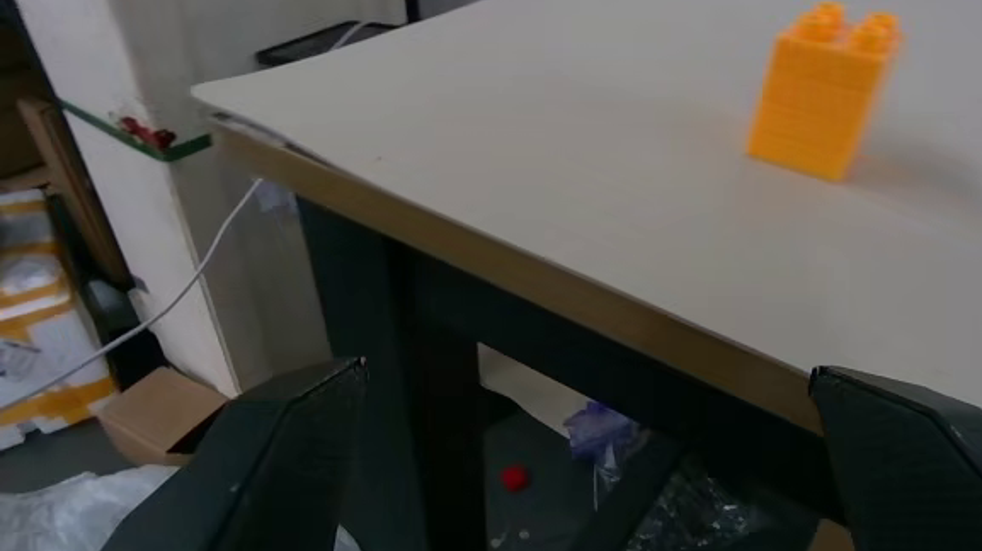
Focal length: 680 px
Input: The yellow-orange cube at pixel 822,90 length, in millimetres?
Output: around 52 mm
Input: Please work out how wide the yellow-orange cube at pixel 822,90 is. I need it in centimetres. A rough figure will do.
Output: Around 3 cm across.
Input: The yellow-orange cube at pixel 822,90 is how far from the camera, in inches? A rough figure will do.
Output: Around 8 in.
